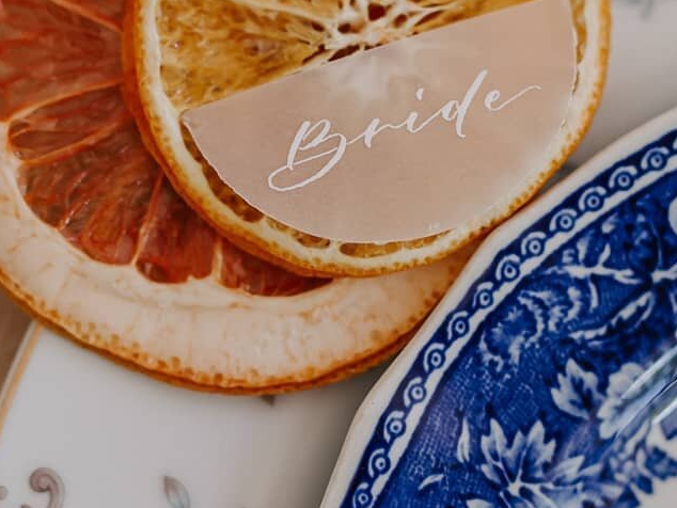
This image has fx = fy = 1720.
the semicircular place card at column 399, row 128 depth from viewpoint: 10.5 inches.
